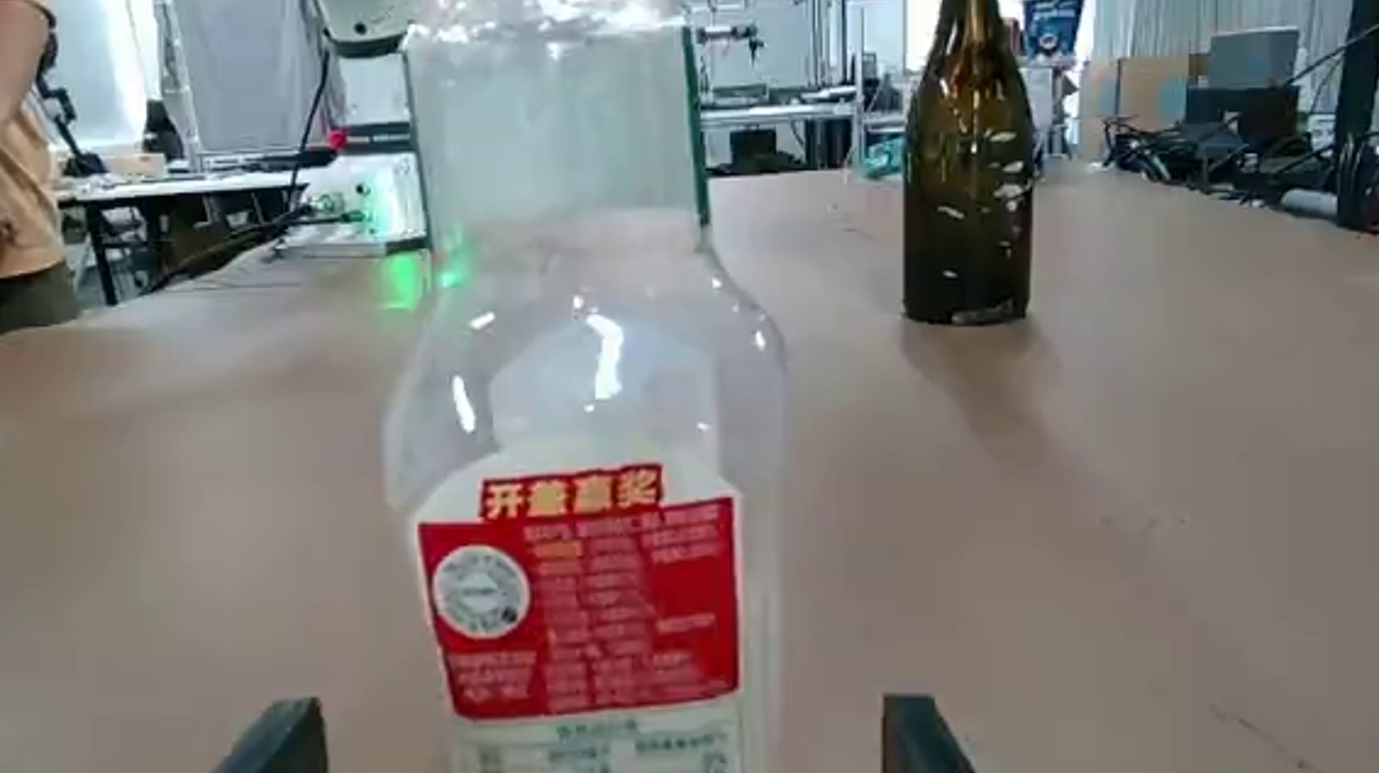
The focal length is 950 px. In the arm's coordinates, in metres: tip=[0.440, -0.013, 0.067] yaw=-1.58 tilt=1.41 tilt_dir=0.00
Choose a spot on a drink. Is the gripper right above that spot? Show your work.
Drink: at (582, 432)
Where the gripper would land: (612, 700)
Offset right in the picture ≈ 0.001 m
Offset up in the picture ≈ -0.023 m (measured in the arm's xy plane; from this camera angle, the point appears above the landing spot)
Picture right, in the arm's axes = (cos(yaw), sin(yaw)) = (cos(-1.58), sin(-1.58)) = (-0.009, -1.000)
Picture up, in the arm's axes = (-sin(yaw), cos(yaw)) = (1.000, -0.009)
Move = offset right × picture right + offset up × picture up = 0.001 × (-0.009, -1.000) + (-0.023) × (1.000, -0.009) = (-0.023, -0.001) m
Goal = tip + move = (0.440, -0.013) + (-0.023, -0.001) = (0.417, -0.014) m
Distance to move = √((-0.023)² + (-0.001)²) = 0.023 m
Lined up (within 0.02 m)? 0.023 ≥ 0.02, so no
